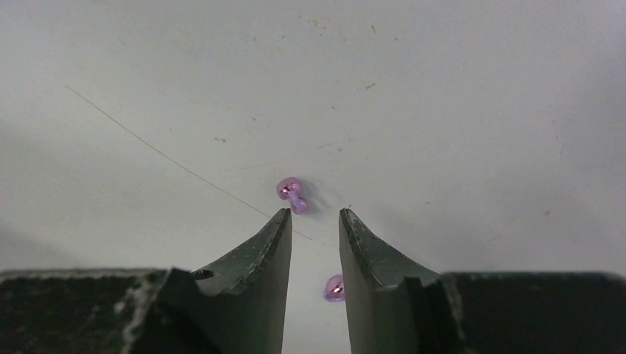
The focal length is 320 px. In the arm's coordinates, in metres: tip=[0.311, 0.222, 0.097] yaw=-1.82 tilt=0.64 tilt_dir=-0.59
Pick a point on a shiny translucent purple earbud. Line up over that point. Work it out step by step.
Shiny translucent purple earbud: pixel (290, 186)
Spot straight below the gripper: (286, 170)
Gap right in the image ≈ 0.001 m
Gap up in the image ≈ -0.010 m
Image right, in the arm's axes = (cos(yaw), sin(yaw)) = (cos(-1.82), sin(-1.82)) = (-0.247, -0.969)
Image up, in the arm's axes = (-sin(yaw), cos(yaw)) = (0.969, -0.247)
Move = gap right × image right + gap up × image up = 0.001 × (-0.247, -0.969) + (-0.010) × (0.969, -0.247) = (-0.010, 0.002) m
Target = tip + move = (0.311, 0.222) + (-0.010, 0.002) = (0.301, 0.224) m
Distance to move = √((-0.010)² + 0.002²) = 0.010 m
Already lined up (within 0.02 m)? 0.010 < 0.02, so yes
